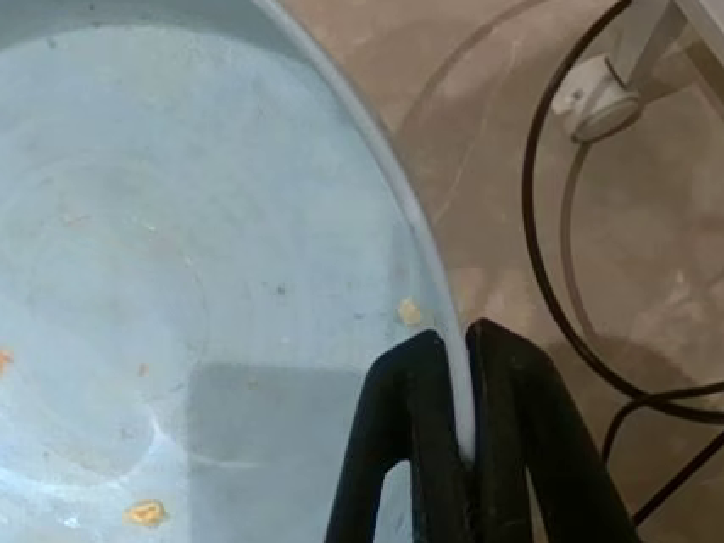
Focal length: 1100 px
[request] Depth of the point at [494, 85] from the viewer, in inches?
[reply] Depth: 27.2in.
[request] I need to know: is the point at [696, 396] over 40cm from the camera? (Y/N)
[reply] Y
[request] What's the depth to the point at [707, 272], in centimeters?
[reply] The camera is 65.4cm from the point at [707, 272].
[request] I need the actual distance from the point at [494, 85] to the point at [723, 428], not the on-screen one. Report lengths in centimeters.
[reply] Looks like 24.8cm.
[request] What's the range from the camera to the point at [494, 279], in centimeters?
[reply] Its depth is about 66.0cm.
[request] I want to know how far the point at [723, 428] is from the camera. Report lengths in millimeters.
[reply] Approximately 632mm.
